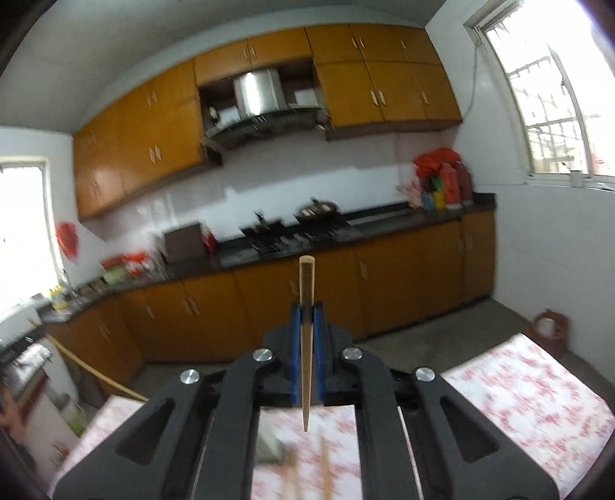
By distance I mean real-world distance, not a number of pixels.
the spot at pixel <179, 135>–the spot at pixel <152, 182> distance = 42 centimeters
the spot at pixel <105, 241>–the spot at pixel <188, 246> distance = 122 centimeters
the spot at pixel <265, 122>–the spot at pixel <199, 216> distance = 100 centimeters
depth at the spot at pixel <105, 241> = 192 centimeters
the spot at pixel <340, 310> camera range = 146 centimeters
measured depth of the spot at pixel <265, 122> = 135 centimeters
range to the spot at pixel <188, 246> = 187 centimeters
